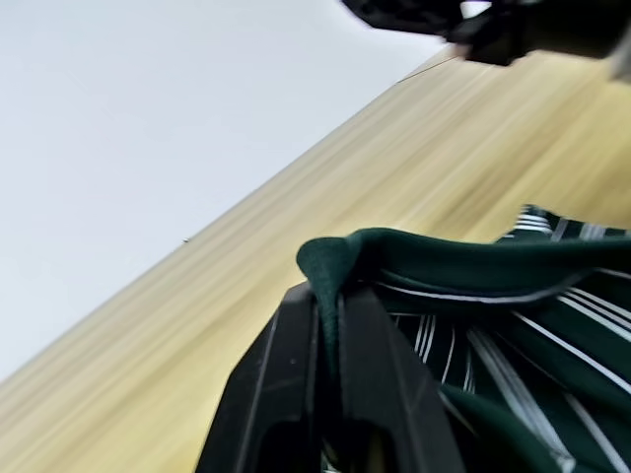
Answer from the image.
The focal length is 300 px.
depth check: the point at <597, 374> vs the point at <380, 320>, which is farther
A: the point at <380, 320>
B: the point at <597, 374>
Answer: B
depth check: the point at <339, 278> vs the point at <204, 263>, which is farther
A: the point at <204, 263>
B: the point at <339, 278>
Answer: A
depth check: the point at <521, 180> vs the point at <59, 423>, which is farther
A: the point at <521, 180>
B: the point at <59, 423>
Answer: B
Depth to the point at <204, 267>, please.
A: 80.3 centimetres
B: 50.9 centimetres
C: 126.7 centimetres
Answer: B
